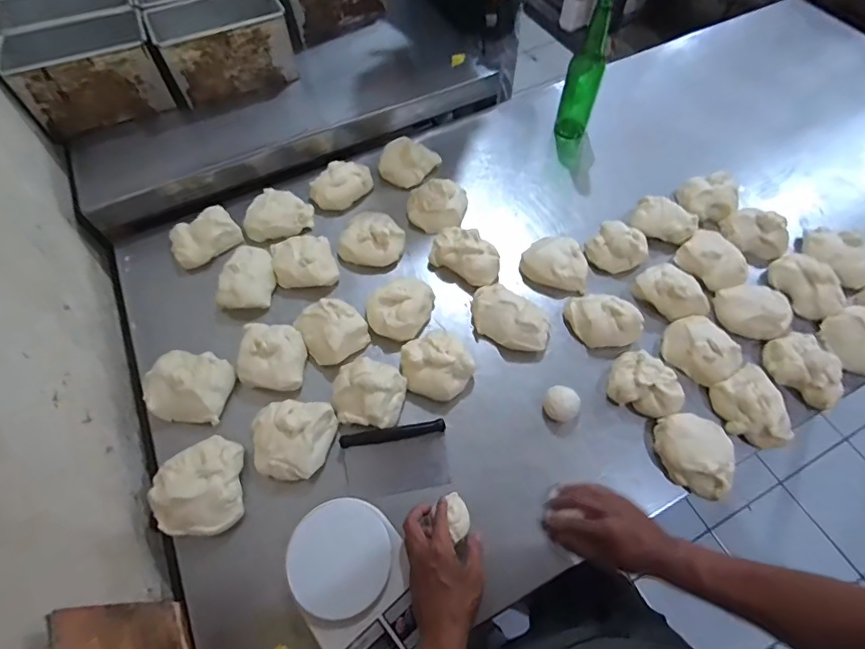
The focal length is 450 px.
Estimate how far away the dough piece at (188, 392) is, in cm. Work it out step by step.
Edge pixels: (142, 384), (235, 384)
Physical span ≈ 14.8 cm
Apparent span = 235 - 142 = 93 px
Depth = focal length * physical span / apparent span = 450 * 14.8 / 93 = 71.6 cm
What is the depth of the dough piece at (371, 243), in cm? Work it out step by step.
Edge pixels: (338, 240), (405, 239)
Physical span ≈ 12.8 cm
Apparent span = sqrt((405 - 338)^2 + (240 - 239)^2) = 67 px
Depth = focal length * physical span / apparent span = 450 * 12.8 / 67 = 86.0 cm
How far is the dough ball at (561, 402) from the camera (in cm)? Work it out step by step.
Edge pixels: (542, 404), (581, 404)
Physical span ≈ 6.0 cm
Apparent span = 581 - 542 = 39 px
Depth = focal length * physical span / apparent span = 450 * 6.0 / 39 = 69.2 cm
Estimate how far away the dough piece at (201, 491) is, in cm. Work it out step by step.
Edge pixels: (214, 435), (214, 535)
Physical span ≈ 14.4 cm
Apparent span = 535 - 435 = 100 px
Depth = focal length * physical span / apparent span = 450 * 14.4 / 100 = 64.8 cm
